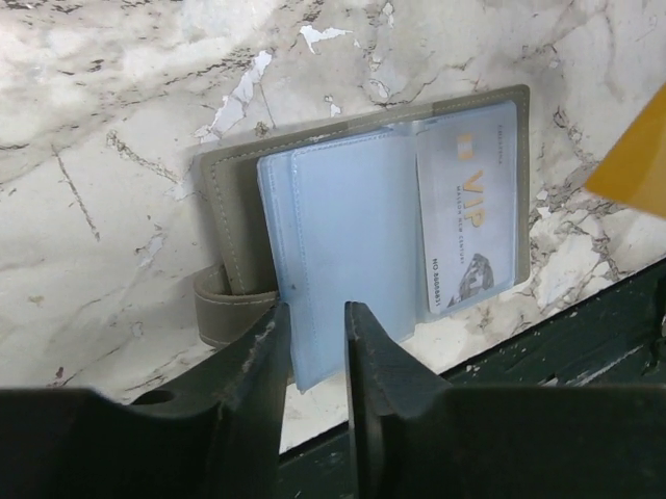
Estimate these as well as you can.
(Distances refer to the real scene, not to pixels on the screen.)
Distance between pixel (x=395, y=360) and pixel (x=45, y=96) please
around 12.5 cm
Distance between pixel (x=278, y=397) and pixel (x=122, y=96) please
around 10.4 cm
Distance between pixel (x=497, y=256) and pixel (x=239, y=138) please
around 14.1 cm
